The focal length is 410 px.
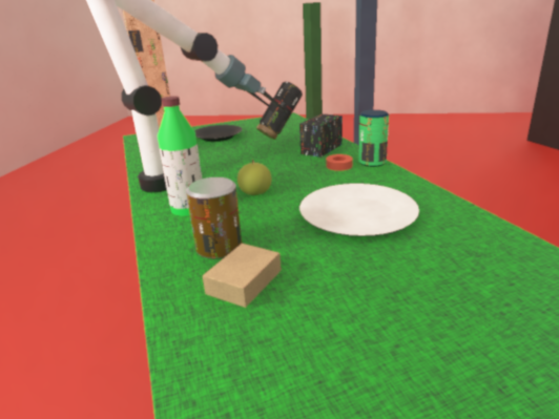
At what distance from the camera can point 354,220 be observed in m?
0.72

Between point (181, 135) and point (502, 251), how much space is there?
555mm

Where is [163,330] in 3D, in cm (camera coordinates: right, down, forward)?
(-14.0, 14.6, 50.9)

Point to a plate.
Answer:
(218, 132)

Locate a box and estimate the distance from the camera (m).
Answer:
[321,134], 1.021 m

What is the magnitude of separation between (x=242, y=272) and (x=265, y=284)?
0.04 meters

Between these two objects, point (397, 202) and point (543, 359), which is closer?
point (543, 359)

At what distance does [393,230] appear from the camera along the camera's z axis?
0.66 metres

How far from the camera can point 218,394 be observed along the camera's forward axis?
419 mm

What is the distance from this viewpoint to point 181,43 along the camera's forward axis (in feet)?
2.86

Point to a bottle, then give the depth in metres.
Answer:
(178, 154), 0.737 metres

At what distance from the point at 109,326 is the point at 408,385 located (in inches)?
54.73

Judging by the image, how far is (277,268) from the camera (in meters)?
0.60

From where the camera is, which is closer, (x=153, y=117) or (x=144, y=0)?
(x=144, y=0)

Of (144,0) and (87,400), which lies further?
(87,400)

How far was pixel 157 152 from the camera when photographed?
34.64 inches

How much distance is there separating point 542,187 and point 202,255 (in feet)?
8.03

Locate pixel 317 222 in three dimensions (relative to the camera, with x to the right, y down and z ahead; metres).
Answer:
(0.066, 0.022, 0.707)

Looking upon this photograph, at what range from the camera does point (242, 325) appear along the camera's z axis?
0.51 m

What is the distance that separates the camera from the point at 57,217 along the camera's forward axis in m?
2.42
